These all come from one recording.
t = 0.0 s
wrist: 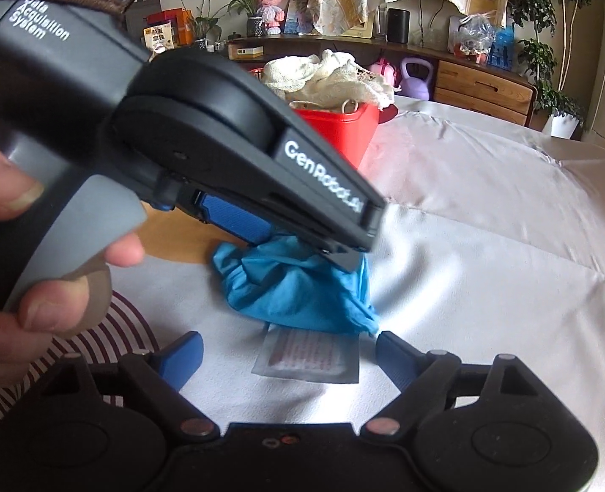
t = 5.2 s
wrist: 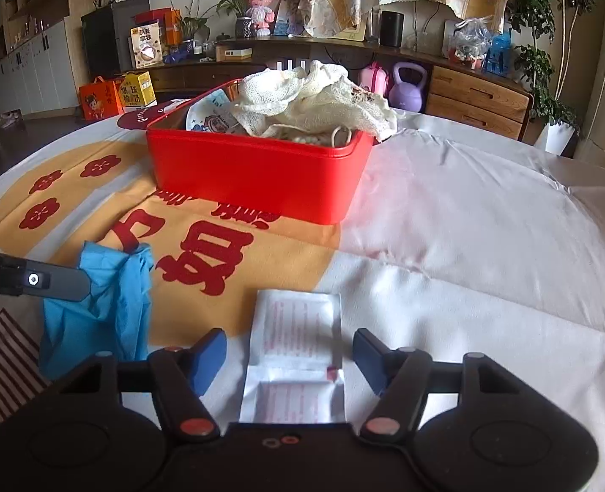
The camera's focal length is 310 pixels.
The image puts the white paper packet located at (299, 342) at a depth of 15.8 cm.
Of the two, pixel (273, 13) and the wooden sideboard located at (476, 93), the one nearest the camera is the wooden sideboard located at (476, 93).
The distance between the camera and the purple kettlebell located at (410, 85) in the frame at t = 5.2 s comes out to 131.0 cm.
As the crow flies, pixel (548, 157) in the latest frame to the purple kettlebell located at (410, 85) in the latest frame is 111.6 cm.
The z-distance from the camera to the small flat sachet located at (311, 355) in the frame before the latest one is 14.3 cm.
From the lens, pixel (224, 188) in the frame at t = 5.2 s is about 24.2 cm away.
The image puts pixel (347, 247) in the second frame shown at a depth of 21.6 cm.
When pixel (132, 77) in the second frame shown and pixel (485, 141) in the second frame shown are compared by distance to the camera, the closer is pixel (485, 141) in the second frame shown.
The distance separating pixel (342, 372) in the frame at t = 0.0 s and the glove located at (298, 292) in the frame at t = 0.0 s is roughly 4.8 cm.
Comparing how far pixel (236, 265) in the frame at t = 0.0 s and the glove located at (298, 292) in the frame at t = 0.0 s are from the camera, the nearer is the glove located at (298, 292) in the frame at t = 0.0 s.
